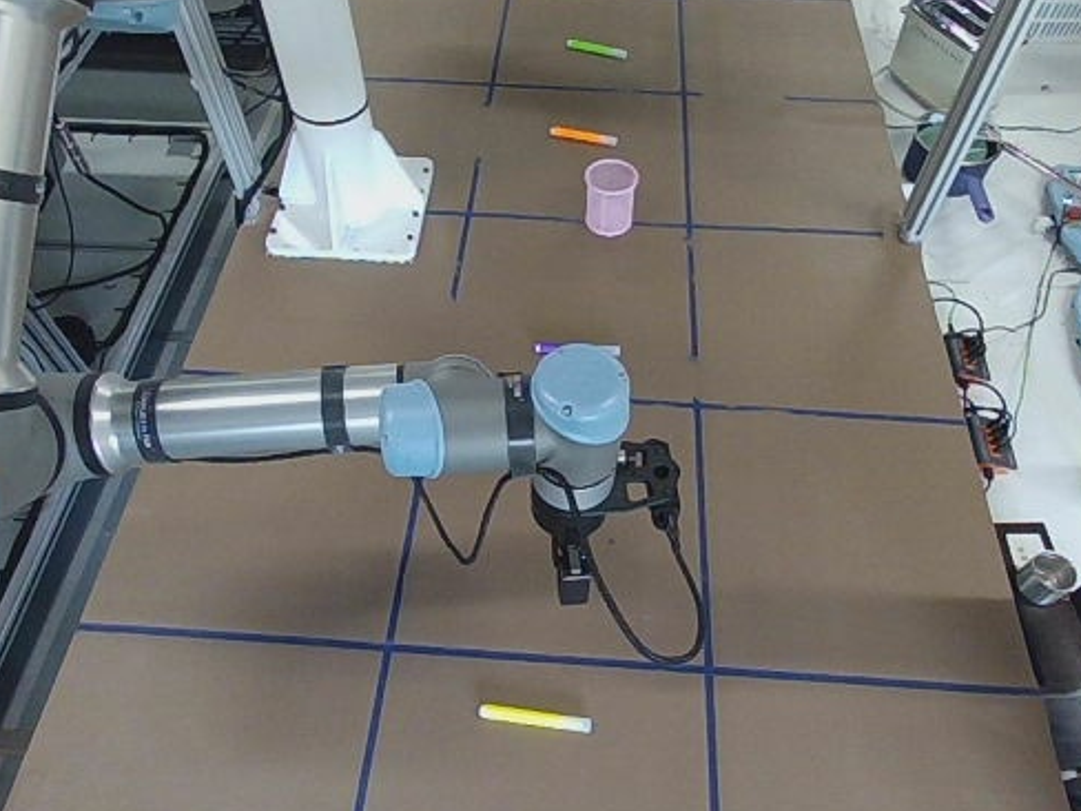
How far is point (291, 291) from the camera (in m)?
1.374
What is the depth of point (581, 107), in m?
1.680
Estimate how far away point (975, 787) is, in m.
0.932
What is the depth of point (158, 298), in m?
2.372
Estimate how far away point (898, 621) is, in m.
1.045
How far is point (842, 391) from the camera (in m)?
1.259
